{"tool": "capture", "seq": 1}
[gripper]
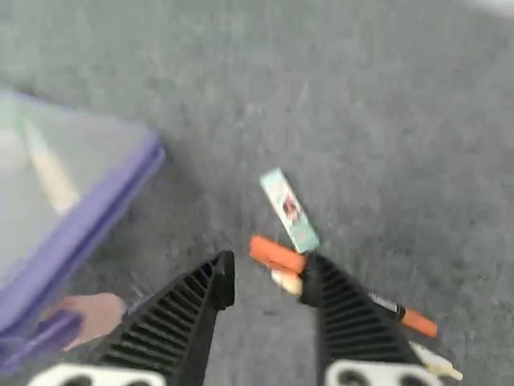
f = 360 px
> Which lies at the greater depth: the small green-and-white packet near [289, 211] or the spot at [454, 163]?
the spot at [454, 163]
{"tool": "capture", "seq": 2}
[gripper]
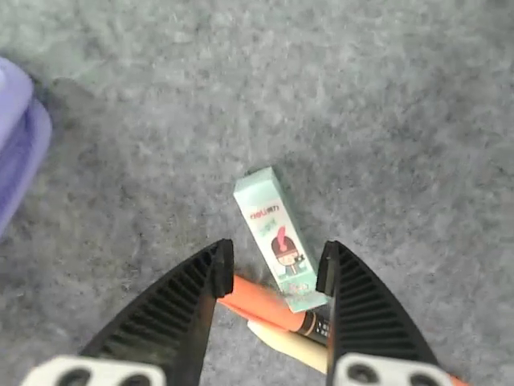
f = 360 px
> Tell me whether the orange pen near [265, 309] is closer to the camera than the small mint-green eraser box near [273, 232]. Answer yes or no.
no
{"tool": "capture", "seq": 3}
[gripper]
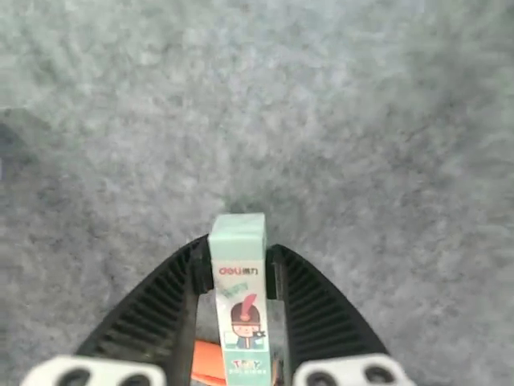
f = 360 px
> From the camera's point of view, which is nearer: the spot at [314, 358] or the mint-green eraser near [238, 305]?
the spot at [314, 358]
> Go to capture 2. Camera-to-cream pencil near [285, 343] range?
6.6 inches
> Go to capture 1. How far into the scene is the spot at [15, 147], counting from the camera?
9.9 inches
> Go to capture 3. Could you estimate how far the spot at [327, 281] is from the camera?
4.1 inches
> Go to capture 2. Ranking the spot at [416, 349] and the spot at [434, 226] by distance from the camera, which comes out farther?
the spot at [434, 226]
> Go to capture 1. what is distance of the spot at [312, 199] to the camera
10.6 inches
